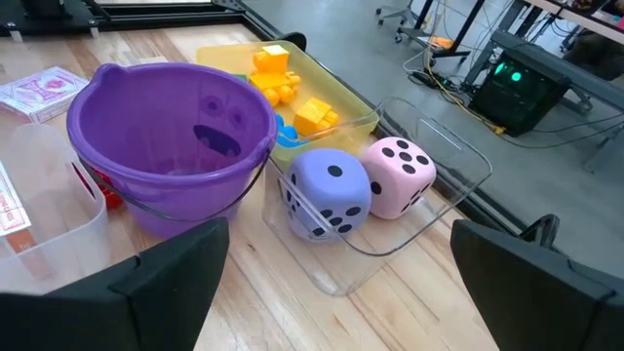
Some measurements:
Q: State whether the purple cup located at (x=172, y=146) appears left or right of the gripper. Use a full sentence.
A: With the gripper as reference, the purple cup located at (x=172, y=146) sits to the left.
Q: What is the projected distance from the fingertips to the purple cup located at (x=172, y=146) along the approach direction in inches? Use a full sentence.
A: The gripper's remaining advance to be level with the purple cup located at (x=172, y=146) is 10.3 in.
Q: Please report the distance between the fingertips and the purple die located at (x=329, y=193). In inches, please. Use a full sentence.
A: The distance separating the purple die located at (x=329, y=193) from the fingertips is 8.4 in.
